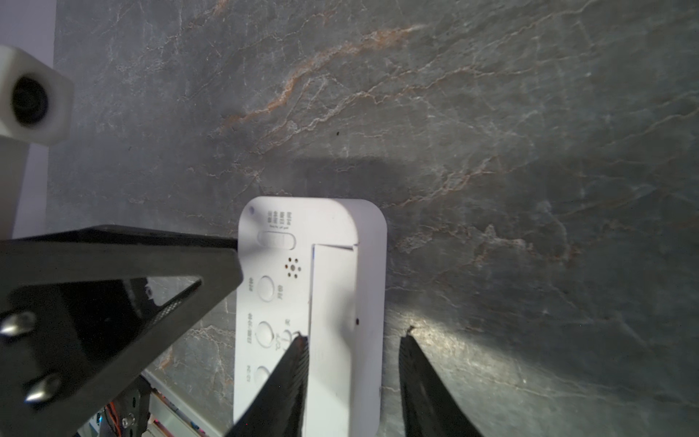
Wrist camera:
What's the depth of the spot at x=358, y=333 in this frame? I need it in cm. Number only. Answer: 10.8
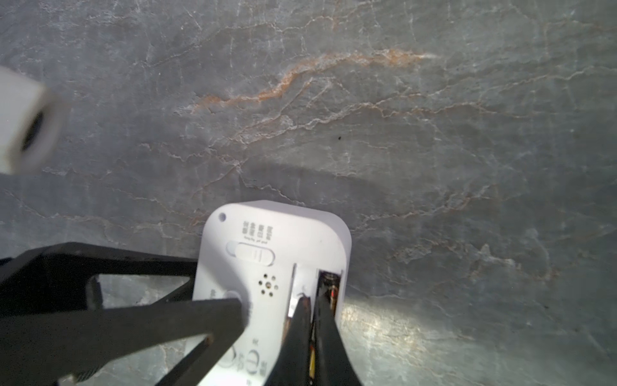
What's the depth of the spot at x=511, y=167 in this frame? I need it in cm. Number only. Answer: 12.4
